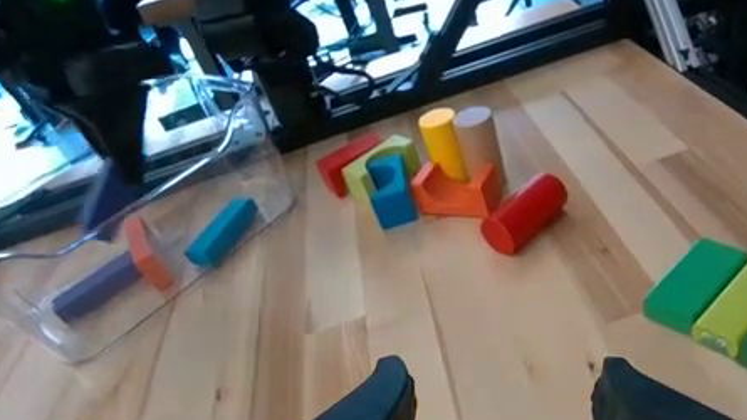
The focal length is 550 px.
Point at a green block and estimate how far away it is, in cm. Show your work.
Pixel: (679, 298)
Opposite edges: (675, 267), (714, 299)
Span in pixels = sqrt((714 - 675)^2 + (299 - 267)^2) = 50 px
Actual span: about 2.8 cm
Distance from the camera = focal length * actual span / span in pixels = 550 * 2.8 / 50 = 30.8 cm
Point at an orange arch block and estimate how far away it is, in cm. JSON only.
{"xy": [146, 254], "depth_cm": 41.5}
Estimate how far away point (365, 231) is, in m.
0.441
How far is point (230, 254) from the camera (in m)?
0.467
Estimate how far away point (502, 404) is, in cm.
29.0
